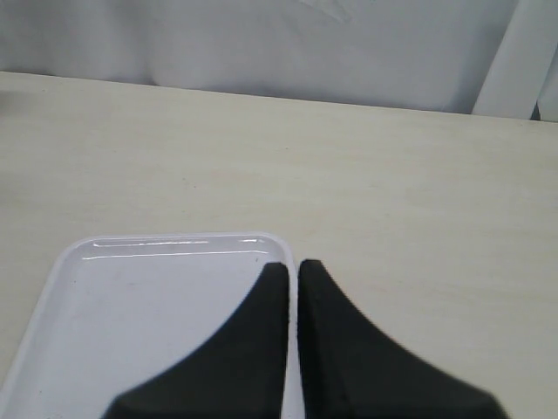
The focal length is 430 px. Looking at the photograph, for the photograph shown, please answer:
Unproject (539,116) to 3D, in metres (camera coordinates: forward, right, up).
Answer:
(0.655, 0.393, 0.114)

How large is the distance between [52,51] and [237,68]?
0.29 meters

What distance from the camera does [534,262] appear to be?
0.41m

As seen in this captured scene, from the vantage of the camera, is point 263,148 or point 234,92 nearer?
point 263,148

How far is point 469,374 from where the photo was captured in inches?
12.28

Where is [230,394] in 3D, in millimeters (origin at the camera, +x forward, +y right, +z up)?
(55, -6, -26)

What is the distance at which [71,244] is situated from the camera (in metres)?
0.39

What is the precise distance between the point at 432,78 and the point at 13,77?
0.65 metres

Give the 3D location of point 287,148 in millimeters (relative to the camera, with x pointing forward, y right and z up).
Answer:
(557, 11, 57)

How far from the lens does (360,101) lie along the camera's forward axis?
2.270 feet

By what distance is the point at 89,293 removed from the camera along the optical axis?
0.35 metres

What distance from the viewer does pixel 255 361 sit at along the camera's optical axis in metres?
0.07

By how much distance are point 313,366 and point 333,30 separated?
61.2cm

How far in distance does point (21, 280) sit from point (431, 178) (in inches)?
17.13

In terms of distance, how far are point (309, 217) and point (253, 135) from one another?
182 mm

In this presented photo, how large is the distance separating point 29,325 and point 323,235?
25.5cm

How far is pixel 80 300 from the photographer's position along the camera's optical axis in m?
0.34

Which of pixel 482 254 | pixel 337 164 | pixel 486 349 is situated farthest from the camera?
pixel 337 164

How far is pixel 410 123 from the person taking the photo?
640mm

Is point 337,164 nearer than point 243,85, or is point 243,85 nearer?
point 337,164

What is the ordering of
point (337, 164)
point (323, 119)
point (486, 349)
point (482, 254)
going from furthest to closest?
point (323, 119) > point (337, 164) > point (482, 254) > point (486, 349)

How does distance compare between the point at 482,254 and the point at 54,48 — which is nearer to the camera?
the point at 482,254

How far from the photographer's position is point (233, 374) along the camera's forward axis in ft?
0.20
